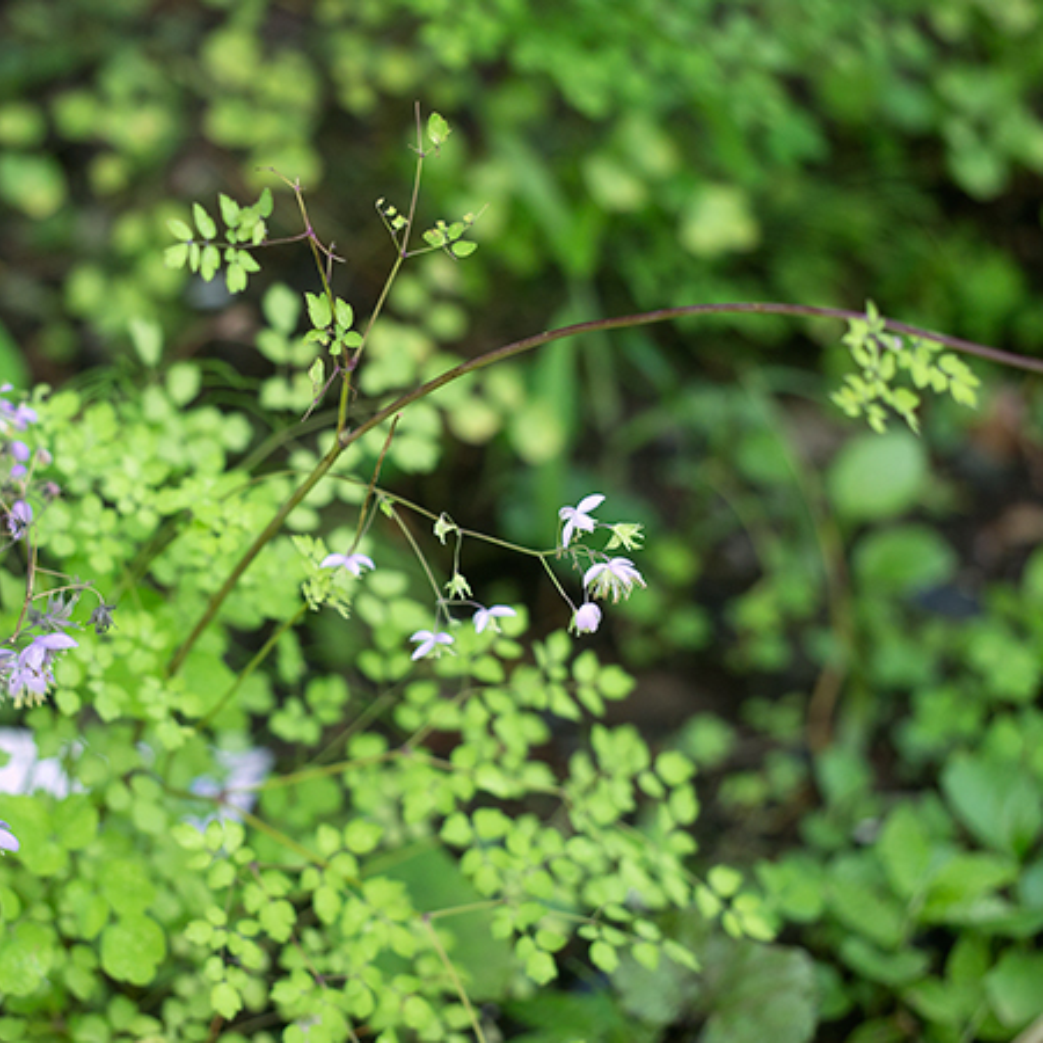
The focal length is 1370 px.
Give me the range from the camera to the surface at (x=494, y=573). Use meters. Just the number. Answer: 0.717
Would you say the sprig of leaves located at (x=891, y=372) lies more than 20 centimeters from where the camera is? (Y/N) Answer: Y.
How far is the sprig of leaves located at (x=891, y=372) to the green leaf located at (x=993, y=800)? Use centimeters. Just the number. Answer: 27.6
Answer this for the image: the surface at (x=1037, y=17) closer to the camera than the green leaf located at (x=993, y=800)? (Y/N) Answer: N.
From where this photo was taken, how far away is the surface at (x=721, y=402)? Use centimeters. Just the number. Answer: 78.5
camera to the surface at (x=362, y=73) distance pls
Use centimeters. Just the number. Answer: 77.8
